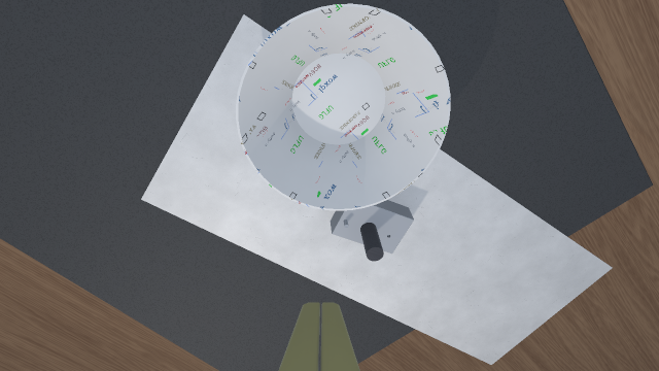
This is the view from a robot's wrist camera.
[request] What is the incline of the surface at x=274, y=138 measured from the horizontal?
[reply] 50°
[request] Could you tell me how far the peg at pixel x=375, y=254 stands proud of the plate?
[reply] 55 millimetres
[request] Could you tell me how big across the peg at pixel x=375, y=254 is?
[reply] 22 millimetres
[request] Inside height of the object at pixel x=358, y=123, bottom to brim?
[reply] 67 millimetres
